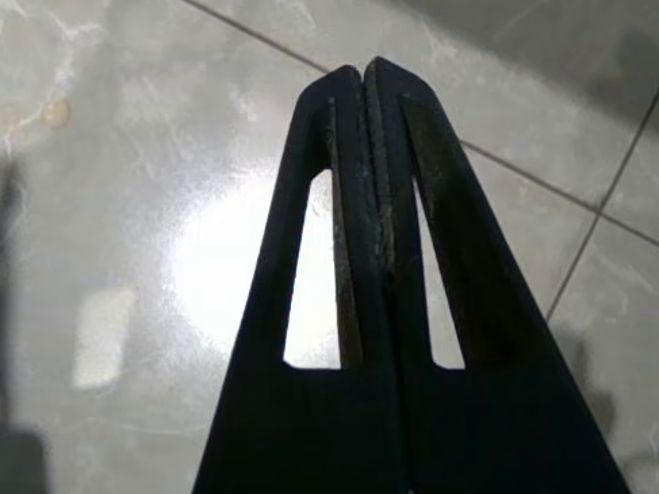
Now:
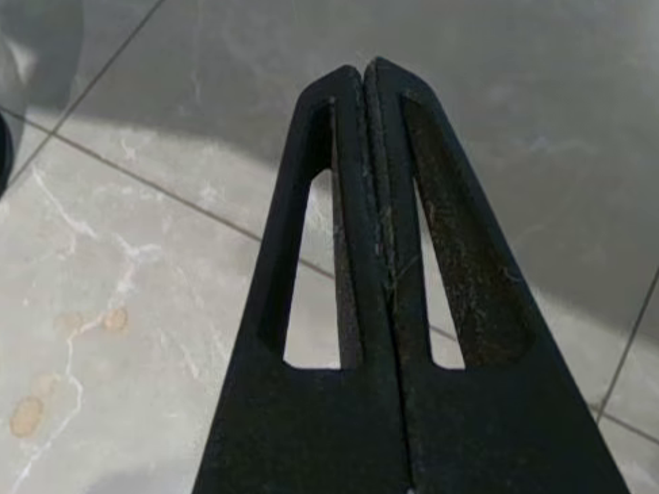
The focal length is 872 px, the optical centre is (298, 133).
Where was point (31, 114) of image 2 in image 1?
out of view
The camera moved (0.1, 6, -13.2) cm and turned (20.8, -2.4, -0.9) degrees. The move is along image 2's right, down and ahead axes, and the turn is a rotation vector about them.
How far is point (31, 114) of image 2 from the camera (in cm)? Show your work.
In image 1: out of view, so can't triangulate
Estimated depth: about 92.3 cm
